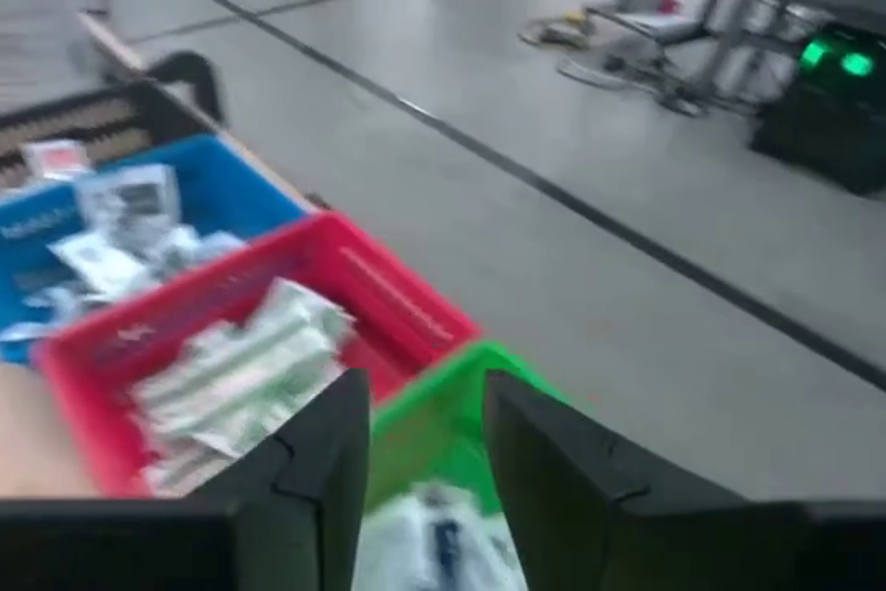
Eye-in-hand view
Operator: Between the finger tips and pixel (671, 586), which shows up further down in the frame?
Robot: pixel (671, 586)
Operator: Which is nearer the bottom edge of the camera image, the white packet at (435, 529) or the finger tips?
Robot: the white packet at (435, 529)
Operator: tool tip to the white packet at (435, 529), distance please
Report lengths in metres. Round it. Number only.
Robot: 0.11
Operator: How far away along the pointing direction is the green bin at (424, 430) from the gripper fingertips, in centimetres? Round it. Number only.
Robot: 9
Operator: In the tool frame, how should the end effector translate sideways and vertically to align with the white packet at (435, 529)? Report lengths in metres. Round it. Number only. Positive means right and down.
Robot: 0.01, 0.09
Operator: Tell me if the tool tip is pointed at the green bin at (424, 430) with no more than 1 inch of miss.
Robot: no
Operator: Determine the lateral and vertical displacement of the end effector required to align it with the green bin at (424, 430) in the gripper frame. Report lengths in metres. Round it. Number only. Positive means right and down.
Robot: 0.01, 0.07
